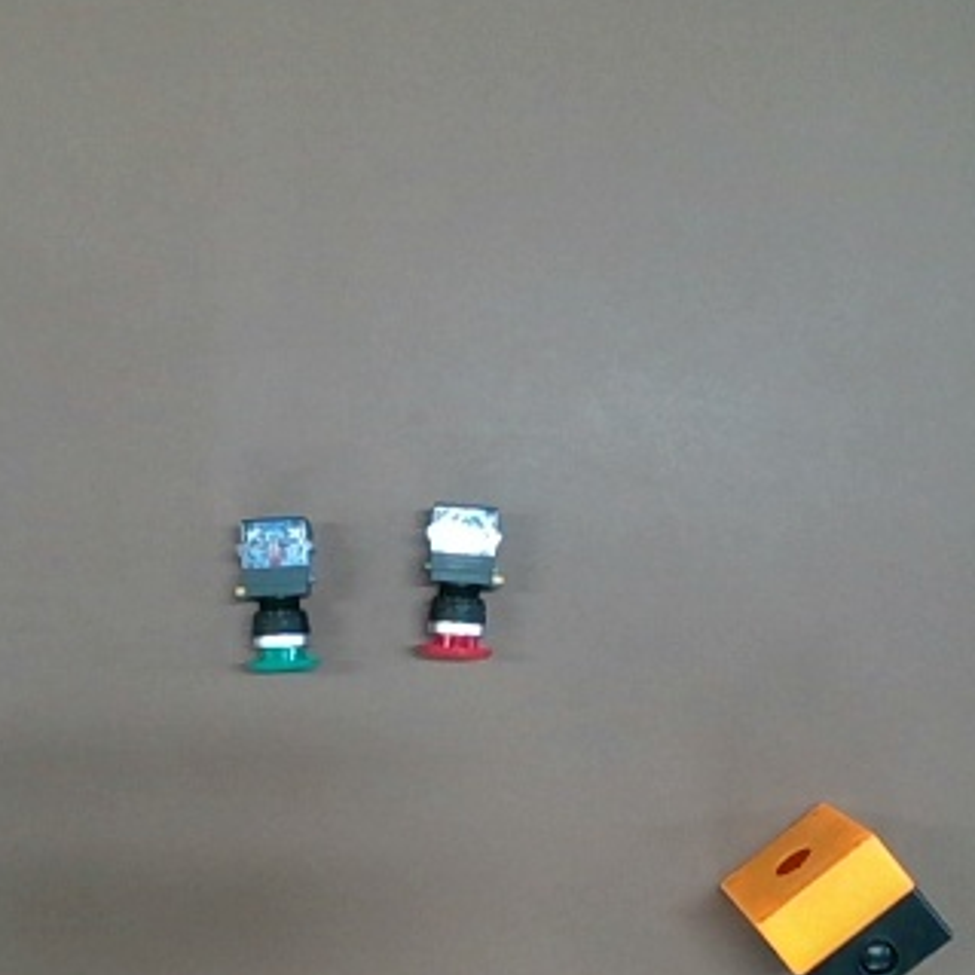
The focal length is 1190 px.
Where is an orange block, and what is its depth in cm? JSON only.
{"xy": [820, 884], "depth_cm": 56.4}
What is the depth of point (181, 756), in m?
0.64
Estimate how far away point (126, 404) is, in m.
0.62
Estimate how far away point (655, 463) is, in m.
0.62
